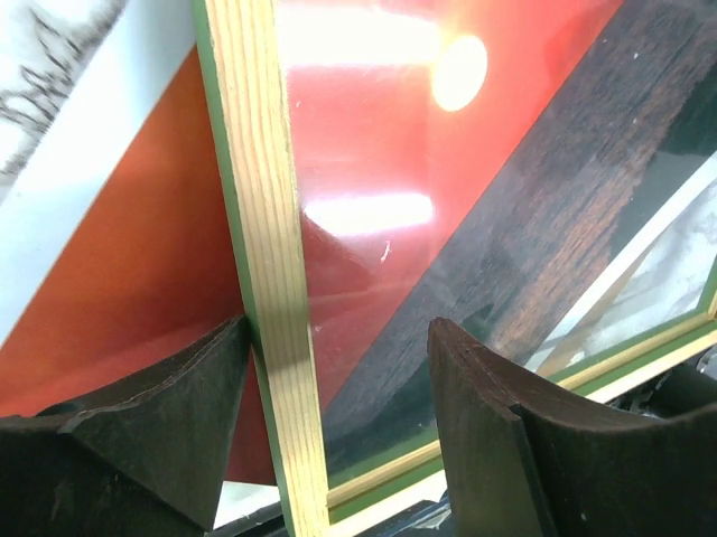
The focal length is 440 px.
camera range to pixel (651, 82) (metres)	0.214
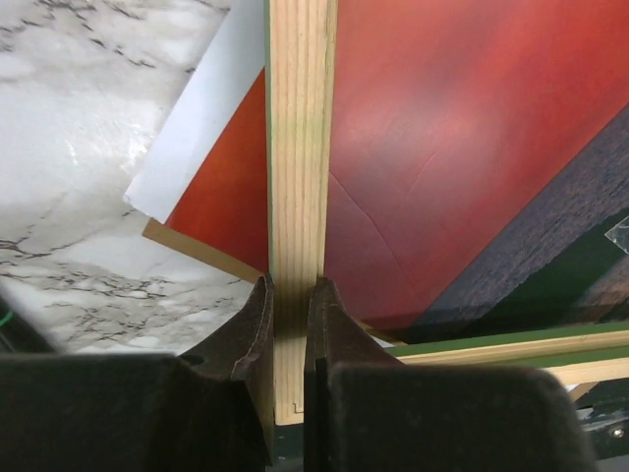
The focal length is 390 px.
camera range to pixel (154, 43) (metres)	0.122
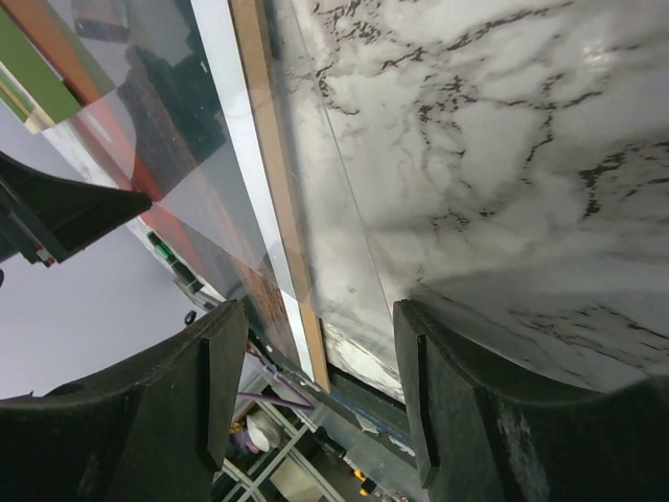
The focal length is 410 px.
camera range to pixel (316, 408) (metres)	0.609
